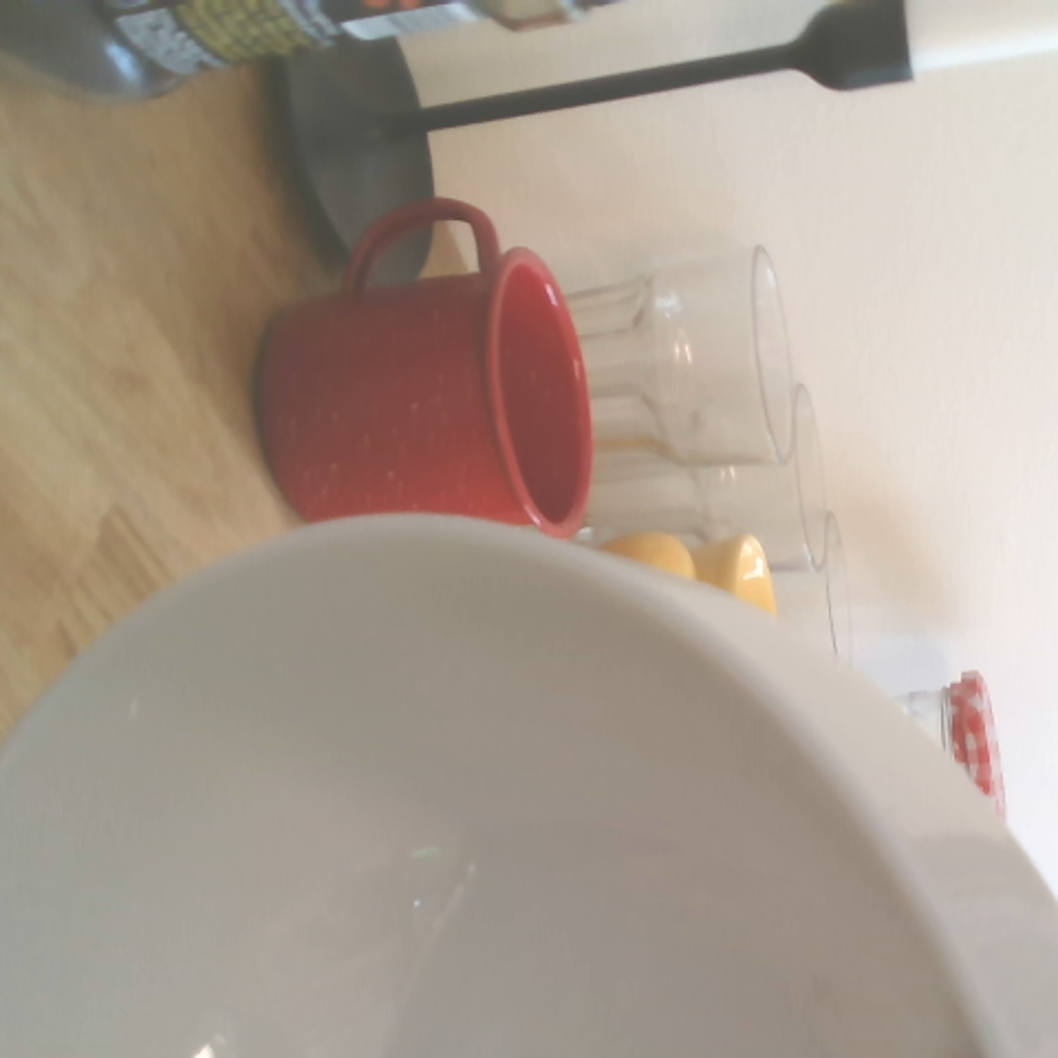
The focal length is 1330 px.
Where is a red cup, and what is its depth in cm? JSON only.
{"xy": [433, 395], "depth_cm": 37.5}
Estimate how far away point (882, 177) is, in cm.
59.0
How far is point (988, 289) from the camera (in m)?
0.607
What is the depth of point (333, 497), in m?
0.395
